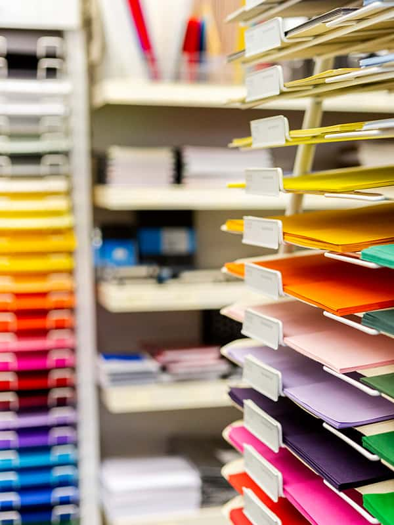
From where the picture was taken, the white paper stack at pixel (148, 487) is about 3.17 m away.
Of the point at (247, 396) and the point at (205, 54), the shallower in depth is the point at (247, 396).
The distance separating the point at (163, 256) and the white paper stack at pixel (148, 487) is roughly 0.67 m.
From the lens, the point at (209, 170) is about 3.18 m away.
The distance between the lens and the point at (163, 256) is 3.30 m.
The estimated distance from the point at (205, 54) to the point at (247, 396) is 1.39 m.
